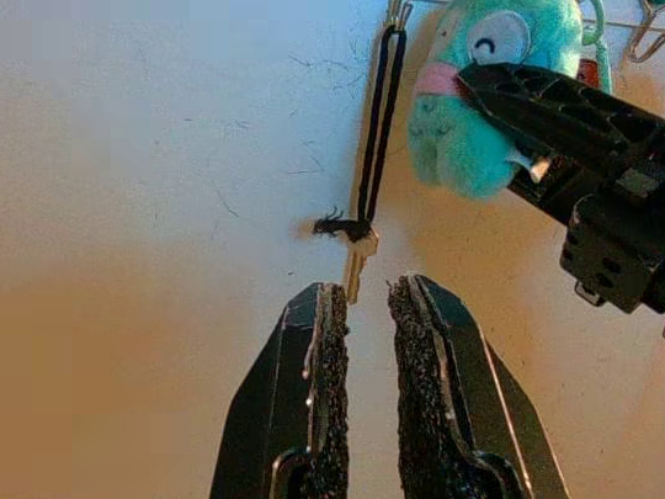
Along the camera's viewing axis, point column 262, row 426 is 6.9 cm out.
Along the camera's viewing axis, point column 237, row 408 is 7.6 cm out.
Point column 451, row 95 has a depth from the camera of 19.1 cm.
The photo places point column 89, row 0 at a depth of 19.4 cm.
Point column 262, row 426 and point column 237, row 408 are 0.8 cm apart.
